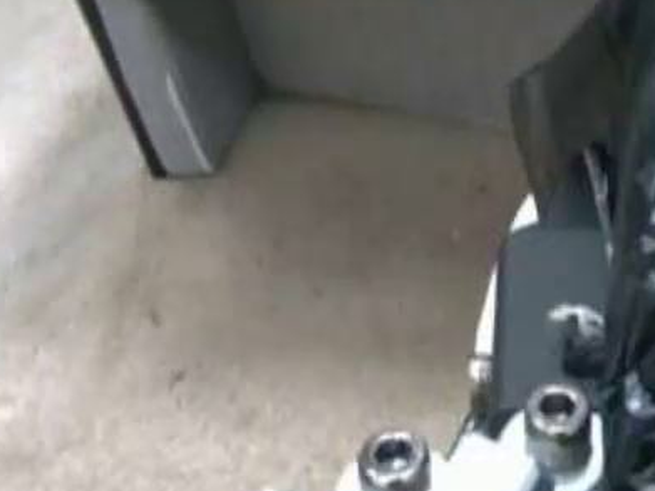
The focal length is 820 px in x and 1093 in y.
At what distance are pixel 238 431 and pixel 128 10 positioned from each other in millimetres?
293

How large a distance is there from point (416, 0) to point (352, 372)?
23.9 cm

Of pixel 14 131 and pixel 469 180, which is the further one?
pixel 14 131

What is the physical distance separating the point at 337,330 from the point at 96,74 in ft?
1.658

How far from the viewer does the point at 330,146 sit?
2.493 ft

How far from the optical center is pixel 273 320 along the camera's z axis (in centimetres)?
64.4

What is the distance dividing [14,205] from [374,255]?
397 mm

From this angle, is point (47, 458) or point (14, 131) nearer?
point (47, 458)

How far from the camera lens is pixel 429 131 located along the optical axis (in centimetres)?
72.6

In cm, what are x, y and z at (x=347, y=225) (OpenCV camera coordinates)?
(1.8, -1.2, 68.4)

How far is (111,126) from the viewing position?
35.81 inches

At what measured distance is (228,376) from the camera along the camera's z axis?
62.1 cm

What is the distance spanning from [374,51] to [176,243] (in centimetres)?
20.8

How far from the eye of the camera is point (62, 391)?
672 millimetres

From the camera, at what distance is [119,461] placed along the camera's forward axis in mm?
605

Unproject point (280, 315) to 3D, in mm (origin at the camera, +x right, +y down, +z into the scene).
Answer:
(-32, 39, 644)

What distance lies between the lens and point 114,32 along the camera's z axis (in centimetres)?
74.1

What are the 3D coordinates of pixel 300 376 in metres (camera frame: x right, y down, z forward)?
(-0.016, 0.068, 0.599)

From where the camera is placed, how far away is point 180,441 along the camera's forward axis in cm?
60.0

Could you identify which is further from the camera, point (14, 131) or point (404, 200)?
point (14, 131)

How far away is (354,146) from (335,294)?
14.5cm
